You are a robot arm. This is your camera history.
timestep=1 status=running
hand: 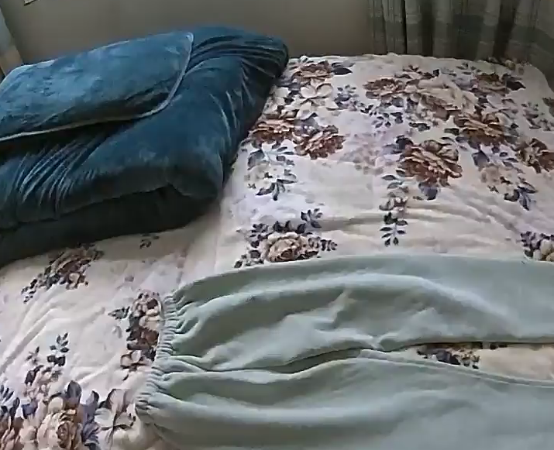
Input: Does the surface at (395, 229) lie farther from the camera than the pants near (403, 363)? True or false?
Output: True
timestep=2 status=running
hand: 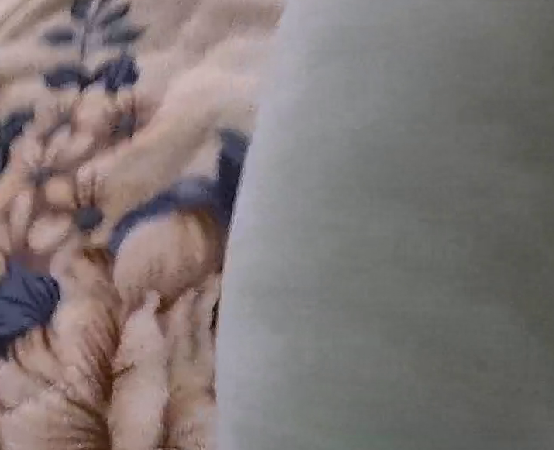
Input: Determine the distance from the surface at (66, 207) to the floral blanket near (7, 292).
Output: Looks like 0.047 m.
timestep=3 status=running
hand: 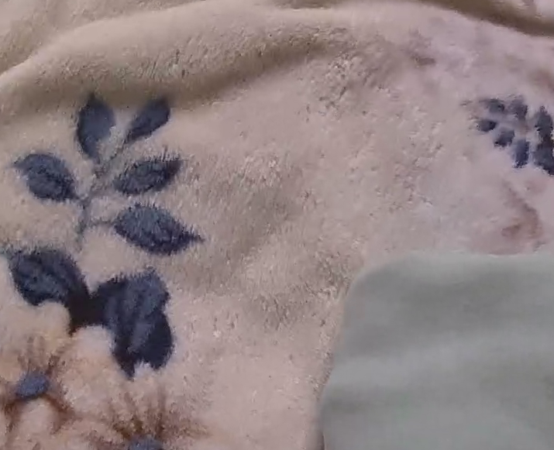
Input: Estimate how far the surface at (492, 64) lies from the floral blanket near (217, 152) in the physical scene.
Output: approx 0.133 m
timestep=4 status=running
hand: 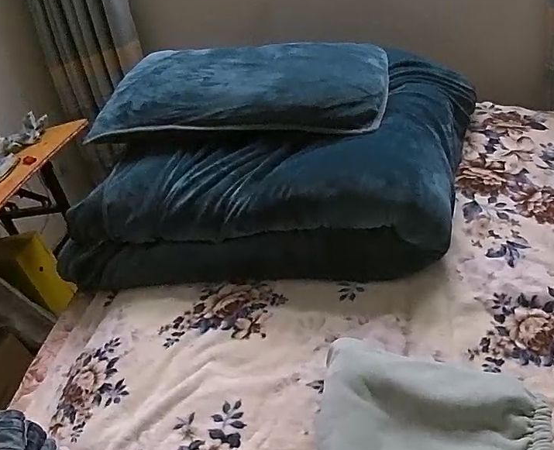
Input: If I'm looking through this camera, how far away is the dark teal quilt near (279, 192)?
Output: I'd say 0.891 m.
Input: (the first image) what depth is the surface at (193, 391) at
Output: Around 0.793 m.
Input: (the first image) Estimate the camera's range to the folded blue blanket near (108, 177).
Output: About 1.104 m.
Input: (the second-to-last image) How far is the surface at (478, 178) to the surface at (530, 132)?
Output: Just about 0.043 m.
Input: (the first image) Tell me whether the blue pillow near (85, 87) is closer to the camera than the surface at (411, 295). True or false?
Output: False
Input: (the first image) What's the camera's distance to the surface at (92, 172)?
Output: I'd say 1.121 m.
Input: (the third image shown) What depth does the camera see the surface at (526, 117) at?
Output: About 0.197 m.
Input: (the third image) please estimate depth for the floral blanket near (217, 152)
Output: Its depth is about 0.160 m.
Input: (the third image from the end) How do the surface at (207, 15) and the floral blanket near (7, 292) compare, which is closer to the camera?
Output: Pretty sure it's the floral blanket near (7, 292).
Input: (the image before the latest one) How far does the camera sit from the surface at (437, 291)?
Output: The camera is 0.126 m from the surface at (437, 291).
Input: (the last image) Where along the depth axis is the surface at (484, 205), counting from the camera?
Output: About 1.011 m from the camera.
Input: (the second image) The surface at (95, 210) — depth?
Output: Estimated at 0.205 m.
